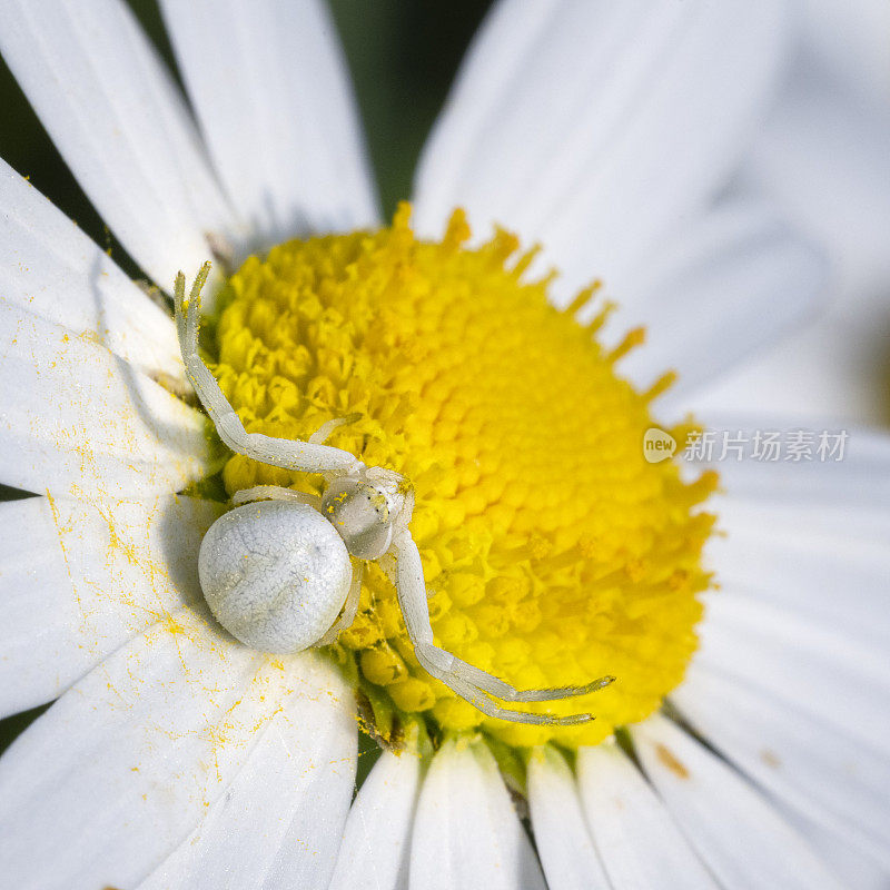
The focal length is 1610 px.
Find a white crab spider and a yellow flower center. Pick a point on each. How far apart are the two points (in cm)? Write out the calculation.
White crab spider: at (318, 546), depth ≈ 5.1 cm
Yellow flower center: at (478, 467), depth ≈ 5.6 cm
Difference across the image ≈ 0.6 cm
Depth difference = 5.6 - 5.1 = 0.5 cm
Distance = sqrt(difference across the image^2 + depth difference^2) = sqrt(0.6^2 + 0.5^2) = 0.8 cm
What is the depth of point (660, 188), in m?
0.076
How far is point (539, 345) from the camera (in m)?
0.062
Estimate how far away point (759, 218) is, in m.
0.079
